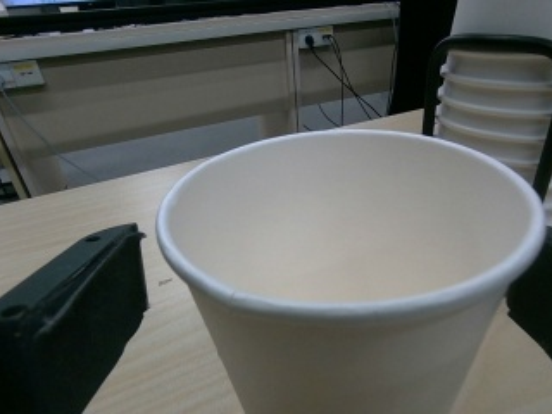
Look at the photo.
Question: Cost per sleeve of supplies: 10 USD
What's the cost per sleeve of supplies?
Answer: 10 USD

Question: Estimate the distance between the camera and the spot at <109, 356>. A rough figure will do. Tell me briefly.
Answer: 78 millimeters.

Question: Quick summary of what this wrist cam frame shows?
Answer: A white paper cup sits close to the camera between dark gripper fingers over a light wood table, with stacked cups and wall sockets with cables behind.

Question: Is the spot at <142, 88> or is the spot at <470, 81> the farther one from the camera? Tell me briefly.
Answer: The spot at <142, 88>, by depth.

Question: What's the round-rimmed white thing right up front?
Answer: A paper cup

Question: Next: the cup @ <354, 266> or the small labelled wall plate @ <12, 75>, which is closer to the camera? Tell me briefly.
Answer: The closer one is the cup.

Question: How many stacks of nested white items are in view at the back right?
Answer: One

